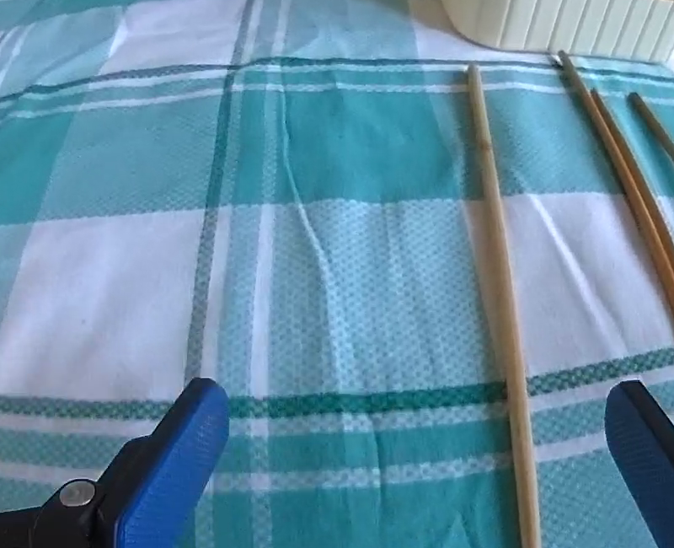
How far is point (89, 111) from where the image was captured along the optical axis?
0.750 ft

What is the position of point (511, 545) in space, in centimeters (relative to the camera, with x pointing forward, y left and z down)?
(12.5, -4.6, 7.6)

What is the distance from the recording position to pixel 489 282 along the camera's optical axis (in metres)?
0.174

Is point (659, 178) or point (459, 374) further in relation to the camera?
point (659, 178)

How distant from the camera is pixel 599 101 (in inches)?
8.96

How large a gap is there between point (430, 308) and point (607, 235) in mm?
81

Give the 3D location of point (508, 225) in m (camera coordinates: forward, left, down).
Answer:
(0.188, -0.064, -0.018)

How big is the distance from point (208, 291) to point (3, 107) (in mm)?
182

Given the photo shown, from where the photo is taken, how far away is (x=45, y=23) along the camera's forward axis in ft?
0.933

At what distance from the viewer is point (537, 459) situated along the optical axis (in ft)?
0.457

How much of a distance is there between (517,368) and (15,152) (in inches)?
9.40

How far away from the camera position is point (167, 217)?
191mm

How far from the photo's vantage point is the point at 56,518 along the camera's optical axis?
6.8 cm

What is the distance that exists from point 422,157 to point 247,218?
0.076 metres

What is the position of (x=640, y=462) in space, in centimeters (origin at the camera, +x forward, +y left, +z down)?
(8.6, -5.9, 3.9)

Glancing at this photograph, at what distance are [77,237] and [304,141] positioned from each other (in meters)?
0.102

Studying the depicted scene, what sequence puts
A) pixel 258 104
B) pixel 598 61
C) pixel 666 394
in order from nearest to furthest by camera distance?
pixel 666 394 → pixel 258 104 → pixel 598 61

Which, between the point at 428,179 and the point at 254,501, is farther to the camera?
the point at 428,179

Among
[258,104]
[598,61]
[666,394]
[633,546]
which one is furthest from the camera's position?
[598,61]

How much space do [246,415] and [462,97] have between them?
0.567ft

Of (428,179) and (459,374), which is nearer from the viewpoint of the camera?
(459,374)

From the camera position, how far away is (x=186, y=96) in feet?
0.761

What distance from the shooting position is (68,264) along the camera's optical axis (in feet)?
0.586
